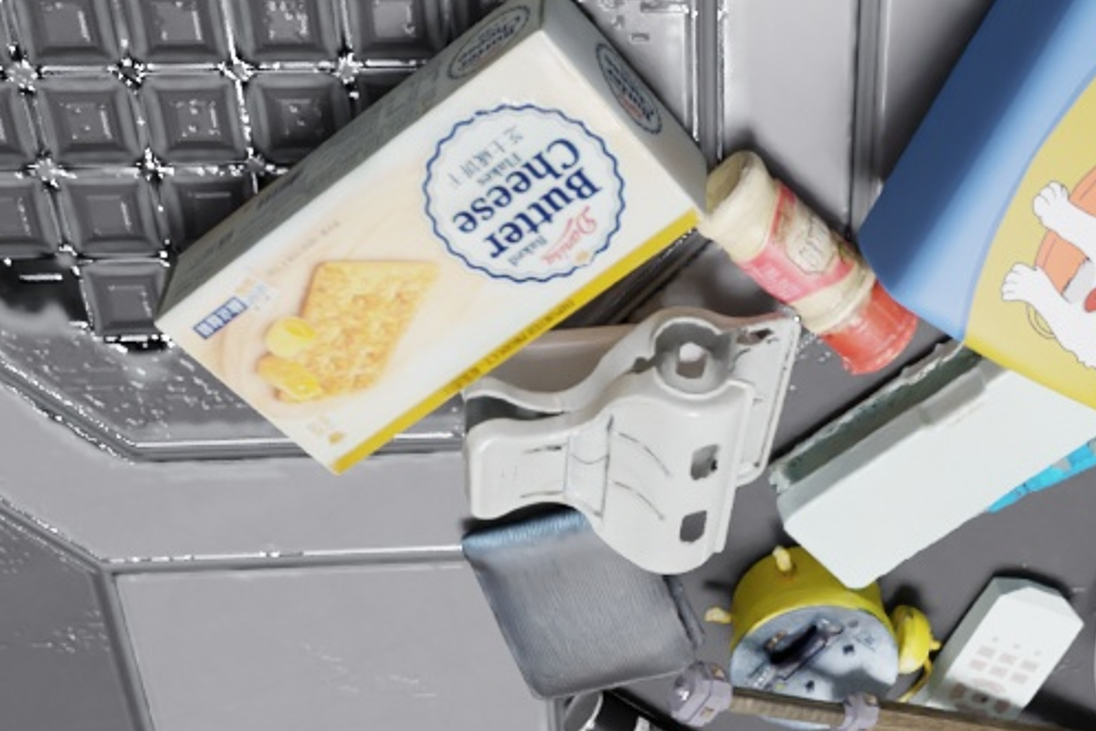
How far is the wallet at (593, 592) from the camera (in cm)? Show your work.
Edge pixels: (539, 511), (622, 686)
True size ≈ 9.5 cm
Apparent size = √((622 - 539)² + (686 - 511)²) = 194 px
Focal length ≈ 2020 px
Depth = focal length · true size / apparent size = 2020 · 9.5 / 194 = 98.9 cm
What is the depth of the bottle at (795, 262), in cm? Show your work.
Edge pixels: (707, 174), (899, 355)
True size ≈ 11.2 cm
Apparent size = √((899 - 707)² + (355 - 174)²) = 264 px
Depth = focal length · true size / apparent size = 2020 · 11.2 / 264 = 85.7 cm
